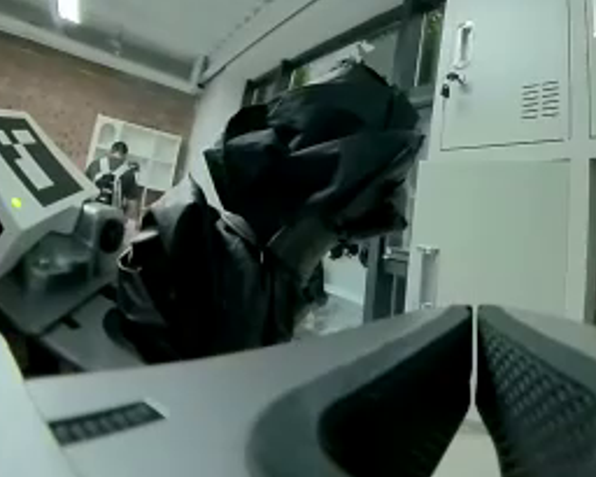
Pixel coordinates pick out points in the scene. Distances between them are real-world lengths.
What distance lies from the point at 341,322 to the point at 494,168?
2.055 metres

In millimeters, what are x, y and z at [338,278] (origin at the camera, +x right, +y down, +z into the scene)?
(246, 250, 2338)

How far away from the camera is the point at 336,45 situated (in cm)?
257.0

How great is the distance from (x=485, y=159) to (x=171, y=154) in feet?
15.397

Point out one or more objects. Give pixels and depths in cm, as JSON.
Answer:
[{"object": "umbrella", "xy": [306, 171], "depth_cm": 16.5}]

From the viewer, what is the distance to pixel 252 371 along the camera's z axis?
0.274ft

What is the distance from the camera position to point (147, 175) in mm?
4682

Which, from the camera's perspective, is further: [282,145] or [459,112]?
[459,112]

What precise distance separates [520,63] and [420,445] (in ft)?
1.926

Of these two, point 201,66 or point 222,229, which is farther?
point 201,66

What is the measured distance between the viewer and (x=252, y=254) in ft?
0.550

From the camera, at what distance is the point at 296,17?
2459mm

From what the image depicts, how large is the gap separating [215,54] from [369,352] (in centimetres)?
477.4

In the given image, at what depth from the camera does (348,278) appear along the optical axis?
2.245 metres

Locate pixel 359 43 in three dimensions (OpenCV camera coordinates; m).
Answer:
(0.349, -1.376, 2.294)

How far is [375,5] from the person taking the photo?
1.977 m

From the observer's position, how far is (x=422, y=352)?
0.290 ft

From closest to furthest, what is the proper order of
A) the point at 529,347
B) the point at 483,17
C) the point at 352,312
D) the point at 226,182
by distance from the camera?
the point at 529,347 → the point at 226,182 → the point at 483,17 → the point at 352,312
